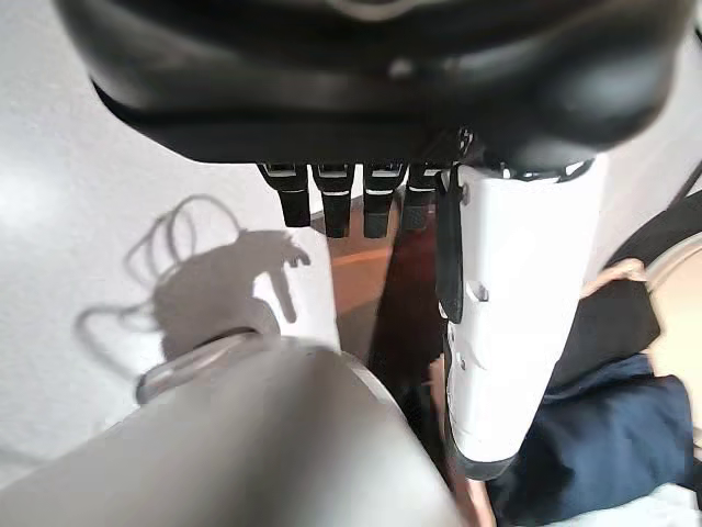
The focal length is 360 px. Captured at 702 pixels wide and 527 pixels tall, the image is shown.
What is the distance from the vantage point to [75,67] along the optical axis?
1.609 ft

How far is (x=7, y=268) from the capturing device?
45.9 centimetres

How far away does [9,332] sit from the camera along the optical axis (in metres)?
0.457

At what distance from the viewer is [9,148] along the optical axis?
1.520ft
